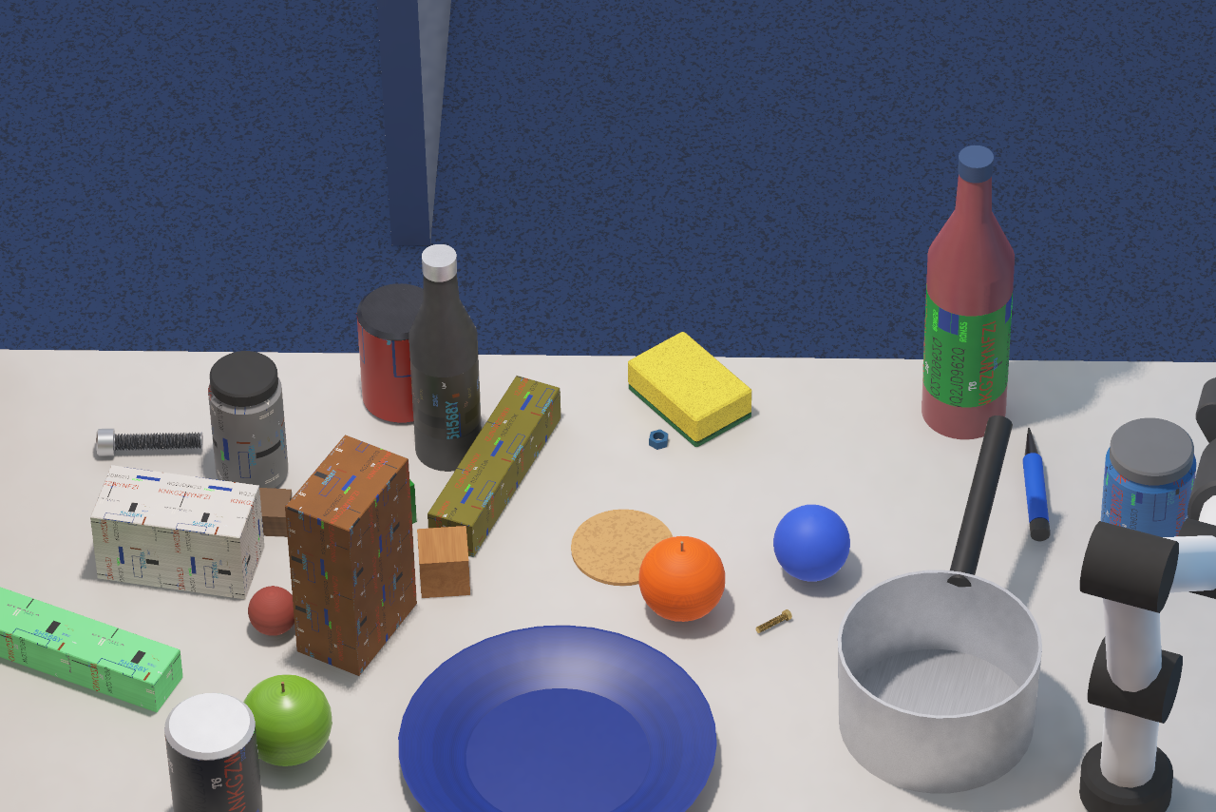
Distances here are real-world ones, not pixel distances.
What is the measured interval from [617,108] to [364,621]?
1970 mm

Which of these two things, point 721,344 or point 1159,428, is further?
point 721,344

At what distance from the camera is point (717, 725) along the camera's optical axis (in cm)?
415.9

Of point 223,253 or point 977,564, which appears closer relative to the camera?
point 977,564

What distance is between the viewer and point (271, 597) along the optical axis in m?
4.216

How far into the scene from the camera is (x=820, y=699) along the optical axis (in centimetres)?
417.9

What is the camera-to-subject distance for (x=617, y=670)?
4190mm

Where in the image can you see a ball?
[811,543]

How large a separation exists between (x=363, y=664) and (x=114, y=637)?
8.38 inches

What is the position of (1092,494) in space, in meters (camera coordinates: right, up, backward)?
(0.429, -0.079, -4.352)

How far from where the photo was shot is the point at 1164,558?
380.7 centimetres

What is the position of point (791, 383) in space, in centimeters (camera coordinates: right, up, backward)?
(16.7, 2.0, -446.1)

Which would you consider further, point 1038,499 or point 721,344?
point 721,344

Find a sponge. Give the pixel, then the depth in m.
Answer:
(690, 389), 4.407 m

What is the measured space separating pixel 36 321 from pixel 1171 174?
1.375 metres

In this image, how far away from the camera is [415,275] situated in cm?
584.0

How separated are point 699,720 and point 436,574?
0.280 metres

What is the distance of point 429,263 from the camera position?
4.240 meters

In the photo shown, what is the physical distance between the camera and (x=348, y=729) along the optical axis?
4.161 metres
